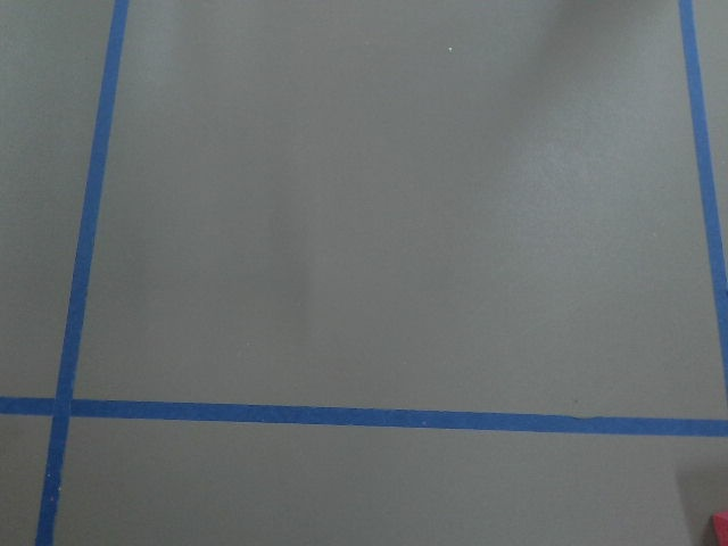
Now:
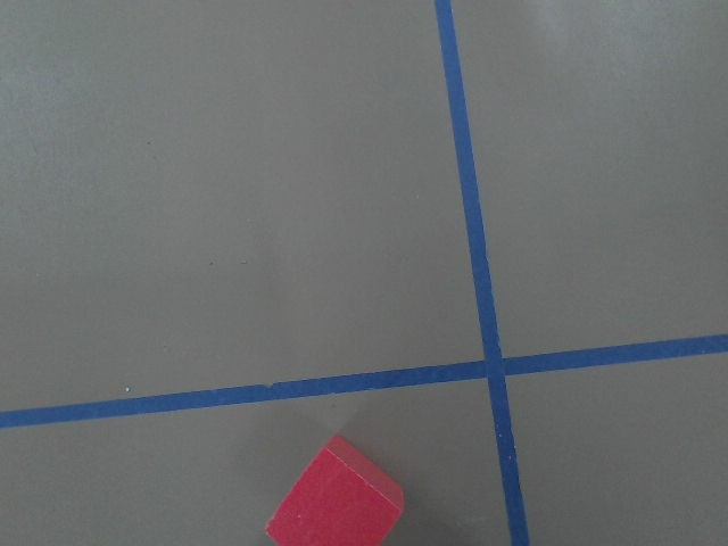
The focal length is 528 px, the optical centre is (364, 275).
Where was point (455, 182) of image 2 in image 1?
[76, 219]
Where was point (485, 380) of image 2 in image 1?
[50, 418]
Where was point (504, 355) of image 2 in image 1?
[75, 396]
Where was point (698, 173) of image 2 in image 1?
[304, 250]
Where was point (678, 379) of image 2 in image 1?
[233, 443]
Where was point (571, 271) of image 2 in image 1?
[162, 323]
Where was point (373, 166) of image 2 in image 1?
[2, 190]
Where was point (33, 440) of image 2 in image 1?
out of view
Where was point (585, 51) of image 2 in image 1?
[231, 119]
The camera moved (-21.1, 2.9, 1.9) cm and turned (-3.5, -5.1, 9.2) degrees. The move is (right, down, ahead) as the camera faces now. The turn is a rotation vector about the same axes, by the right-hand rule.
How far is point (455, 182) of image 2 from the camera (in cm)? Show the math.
Match in image 1: (76, 219)
Lens distortion: small
With the camera's turn undone = (76, 219) rotated by (3.5, 5.1, -9.2) degrees = (125, 231)
Parallax in x = 125 − 455 = -330 px
Pixels from centre = 125 − 364 = -239 px
Depth = (focal length × move right − pixels from centre × move ahead) ÷ parallax = (528 × (-21.1) − (-239) × 1.9) ÷ (-330) = (-11140.8 − (-454.1)) ÷ (-330) = -10686.7 ÷ (-330) = 32.4 cm
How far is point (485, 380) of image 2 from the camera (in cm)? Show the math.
Match in image 1: (50, 418)
Lens distortion: small
With the camera's turn undone = (50, 418) rotated by (3.5, 5.1, -9.2) degrees = (137, 420)
Parallax in x = 137 − 485 = -348 px
Pixels from centre = 137 − 364 = -227 px
Depth = (focal length × move right − pixels from centre × move ahead) ÷ parallax = (528 × (-21.1) − (-227) × 1.9) ÷ (-348) = (-11140.8 − (-431.3)) ÷ (-348) = -10709.5 ÷ (-348) = 30.8 cm
